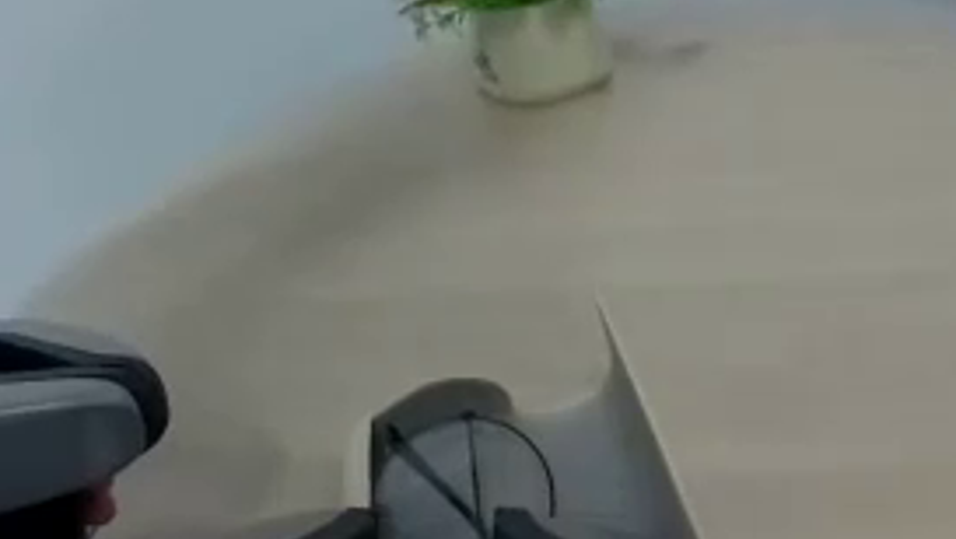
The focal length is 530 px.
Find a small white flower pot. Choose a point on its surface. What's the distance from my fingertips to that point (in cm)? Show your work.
Where the fingertips would meet: pixel (415, 498), depth ≈ 10.7 cm
Small white flower pot: pixel (541, 50), depth ≈ 39.4 cm
Ahead = object depth − fingertip depth = 39.4 − 10.7 = 28.7 cm
Right of the fingertips ≈ 7.9 cm
Down from the fingertips ≈ -20.9 cm
Straight-line distance = √(ahead² + right² + down²) = √(28.7² + 7.9² + (-20.9)²) = 36.4 cm
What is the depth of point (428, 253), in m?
0.293
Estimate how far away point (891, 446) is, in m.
0.137
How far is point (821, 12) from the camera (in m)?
0.463
